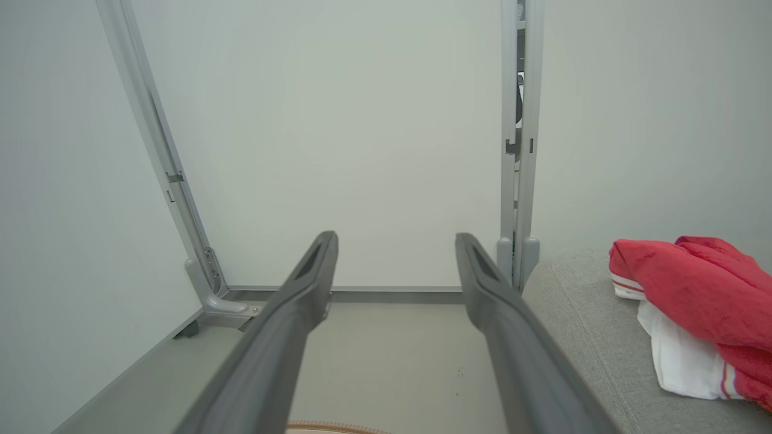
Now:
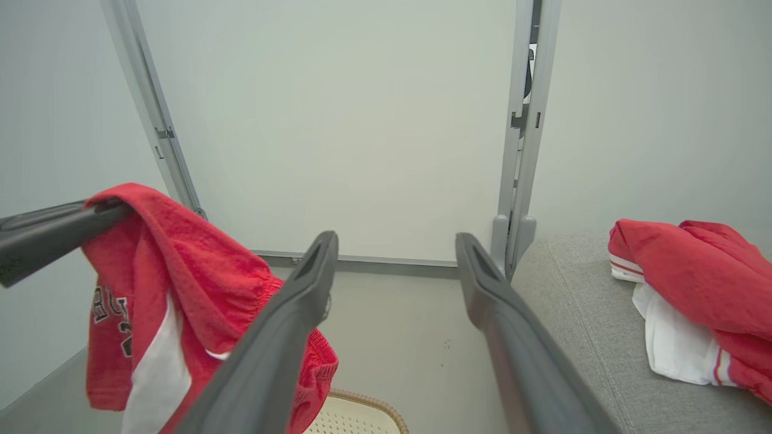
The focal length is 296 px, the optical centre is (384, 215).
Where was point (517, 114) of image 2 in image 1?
[511, 141]
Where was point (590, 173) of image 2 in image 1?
[587, 193]
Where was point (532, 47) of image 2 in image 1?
[520, 73]
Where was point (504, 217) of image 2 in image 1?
[507, 239]
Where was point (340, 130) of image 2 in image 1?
[342, 164]
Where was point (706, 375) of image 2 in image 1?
[714, 389]
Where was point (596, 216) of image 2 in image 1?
[598, 234]
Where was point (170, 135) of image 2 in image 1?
[180, 178]
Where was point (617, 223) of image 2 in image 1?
[615, 243]
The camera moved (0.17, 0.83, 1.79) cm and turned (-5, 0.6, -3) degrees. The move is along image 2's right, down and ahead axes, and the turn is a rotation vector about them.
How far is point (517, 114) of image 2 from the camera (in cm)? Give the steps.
Same point in image 1: (511, 141)
Lens distortion: small
Without the rotation = (511, 141) rotated by (5, -0.6, 3) degrees = (515, 120)
Shift in y = 120 − 114 = 6 px, too small to triangulate
Depth by eye ≈ 69.1 cm
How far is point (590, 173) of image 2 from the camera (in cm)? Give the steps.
Same point in image 1: (587, 193)
Lens distortion: small
Without the rotation = (587, 193) rotated by (5, -0.6, 3) degrees = (586, 178)
Shift in y = 178 − 173 = 5 px, too small to triangulate
Depth by eye ≈ 70.2 cm
